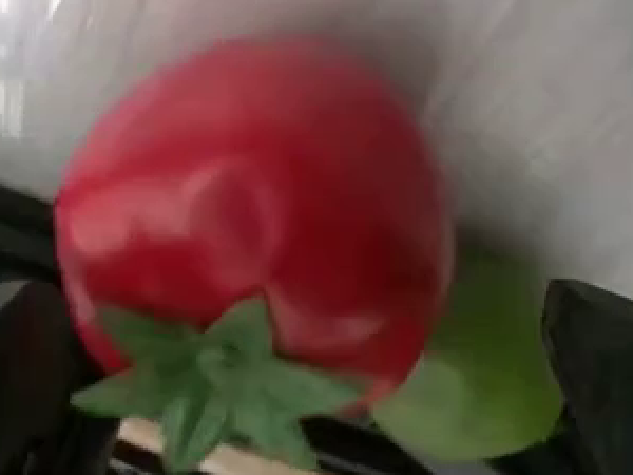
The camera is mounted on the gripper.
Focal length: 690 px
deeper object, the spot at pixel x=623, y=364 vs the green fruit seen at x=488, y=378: the green fruit seen at x=488, y=378
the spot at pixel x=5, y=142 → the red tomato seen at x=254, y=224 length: 3.7 inches
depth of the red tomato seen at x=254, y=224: 3.6 inches
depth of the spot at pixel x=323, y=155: 3.8 inches
